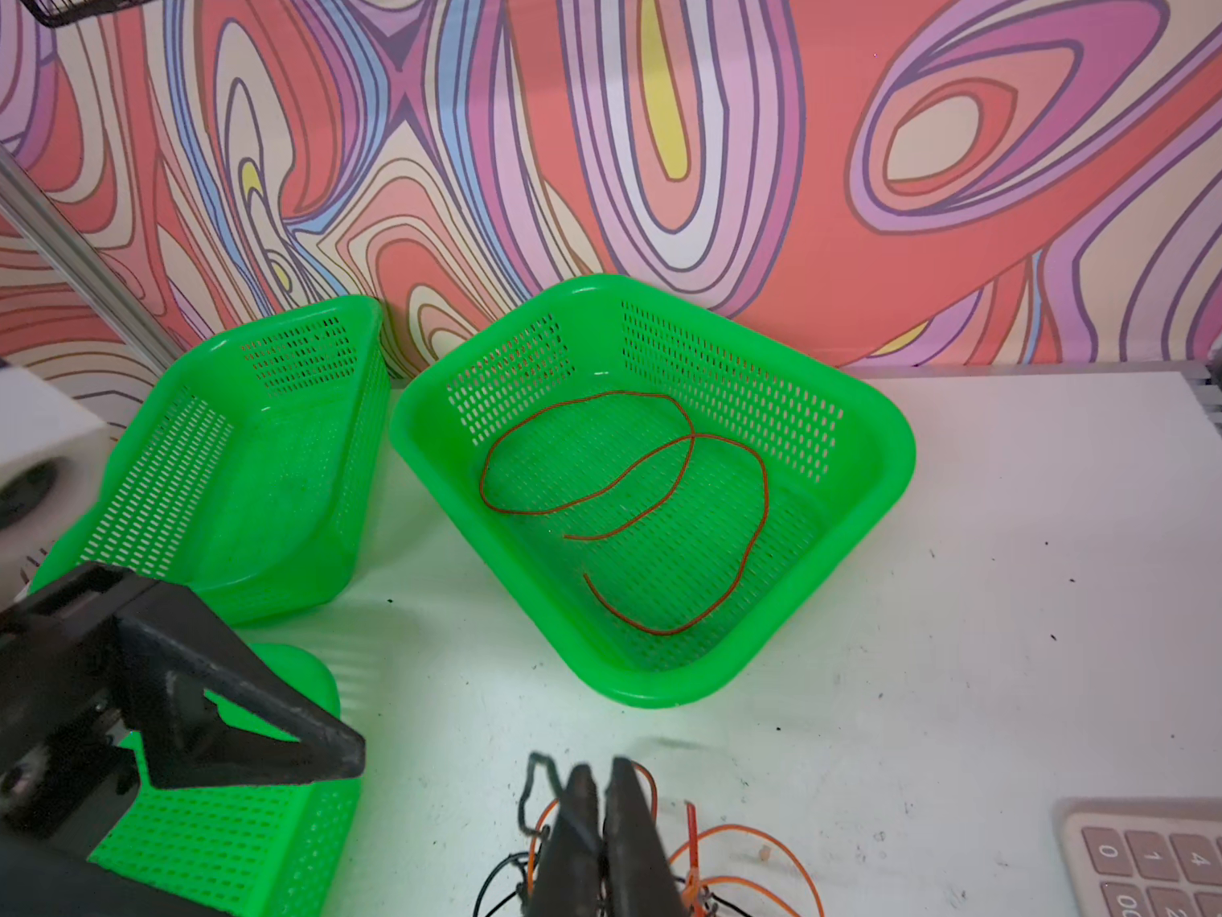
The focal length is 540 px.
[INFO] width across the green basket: 26.6cm
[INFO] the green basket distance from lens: 27.9cm
